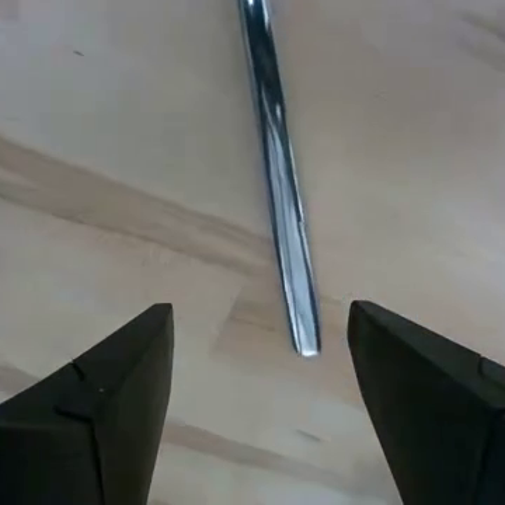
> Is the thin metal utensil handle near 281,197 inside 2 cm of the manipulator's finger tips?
nope
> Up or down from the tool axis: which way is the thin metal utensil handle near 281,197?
up
